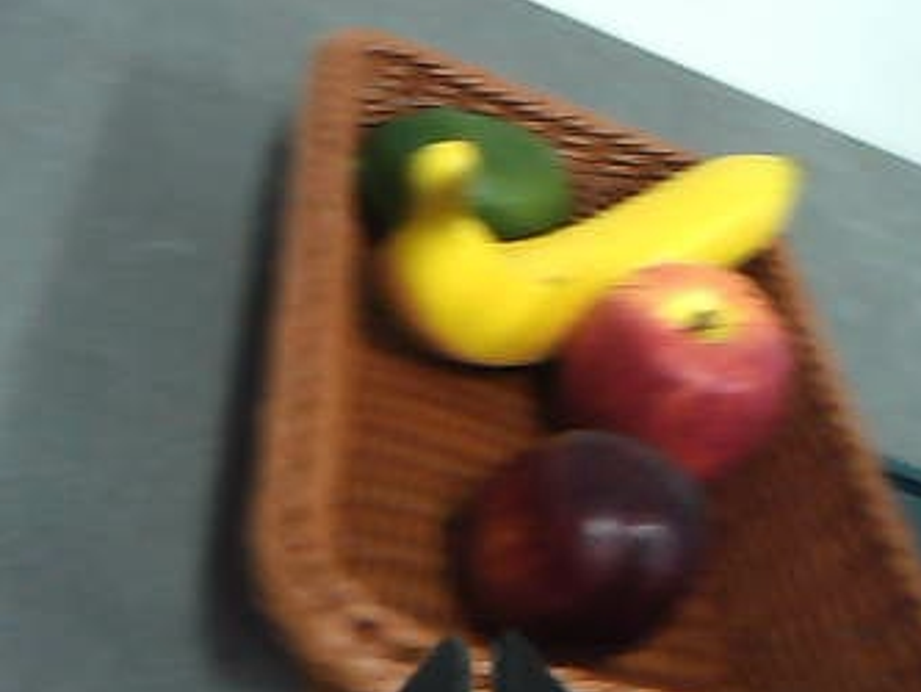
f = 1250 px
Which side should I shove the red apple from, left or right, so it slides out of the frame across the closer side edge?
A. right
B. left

B

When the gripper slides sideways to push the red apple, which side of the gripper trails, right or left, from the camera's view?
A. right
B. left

B

